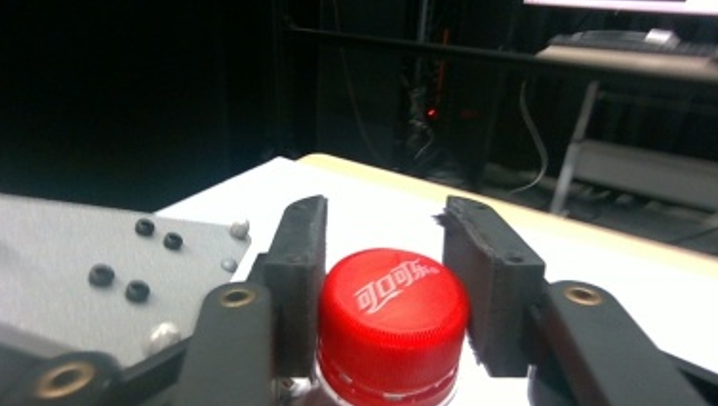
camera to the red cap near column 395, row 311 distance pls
0.09 metres

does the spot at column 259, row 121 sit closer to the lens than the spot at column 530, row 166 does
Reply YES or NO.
YES

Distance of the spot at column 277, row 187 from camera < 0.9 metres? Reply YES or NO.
YES

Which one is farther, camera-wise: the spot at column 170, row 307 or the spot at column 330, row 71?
The spot at column 330, row 71

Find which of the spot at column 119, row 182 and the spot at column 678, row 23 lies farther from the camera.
The spot at column 678, row 23

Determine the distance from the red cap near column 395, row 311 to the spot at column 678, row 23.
1.81 metres

